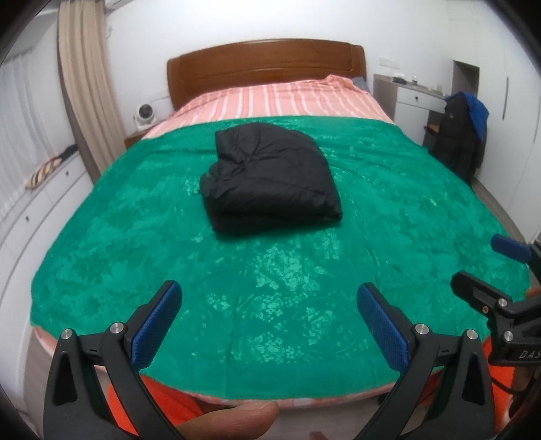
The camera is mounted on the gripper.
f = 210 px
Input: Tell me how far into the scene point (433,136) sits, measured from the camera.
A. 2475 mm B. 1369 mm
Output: B.
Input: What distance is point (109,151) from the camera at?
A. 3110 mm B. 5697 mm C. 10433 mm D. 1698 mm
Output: D.
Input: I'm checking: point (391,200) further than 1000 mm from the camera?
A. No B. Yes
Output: A.
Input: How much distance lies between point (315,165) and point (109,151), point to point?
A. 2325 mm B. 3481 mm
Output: A.
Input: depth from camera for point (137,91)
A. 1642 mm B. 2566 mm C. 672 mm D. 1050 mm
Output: A.
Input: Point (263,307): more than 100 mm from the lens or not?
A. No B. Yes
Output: B.
